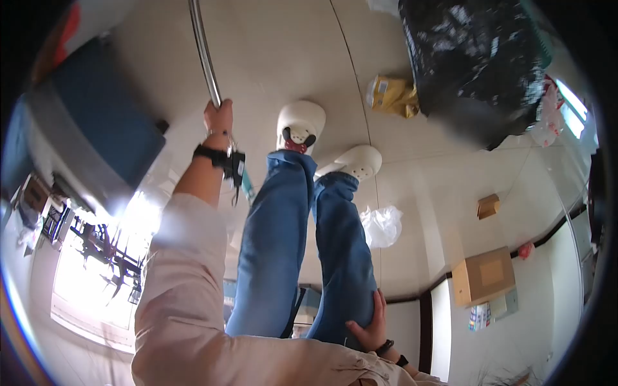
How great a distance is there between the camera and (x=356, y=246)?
0.437 metres

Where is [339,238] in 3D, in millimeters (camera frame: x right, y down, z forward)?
(86, 91, 461)

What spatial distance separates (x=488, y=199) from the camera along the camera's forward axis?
1.986 feet

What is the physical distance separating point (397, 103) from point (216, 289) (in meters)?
0.507

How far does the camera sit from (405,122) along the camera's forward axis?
43.7cm

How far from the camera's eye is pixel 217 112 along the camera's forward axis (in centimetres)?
32.4

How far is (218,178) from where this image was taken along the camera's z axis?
1.002ft

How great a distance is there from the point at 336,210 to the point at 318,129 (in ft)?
0.700

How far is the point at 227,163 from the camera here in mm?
331

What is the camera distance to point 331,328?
0.361m

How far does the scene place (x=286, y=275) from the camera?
331 mm

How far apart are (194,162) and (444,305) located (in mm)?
2111

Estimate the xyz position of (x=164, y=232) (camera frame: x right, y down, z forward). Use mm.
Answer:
(-161, 37, 186)

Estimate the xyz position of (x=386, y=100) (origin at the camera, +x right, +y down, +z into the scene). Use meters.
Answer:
(0.195, -0.234, 0.392)

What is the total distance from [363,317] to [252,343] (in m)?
0.269

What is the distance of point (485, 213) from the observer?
2.053 feet
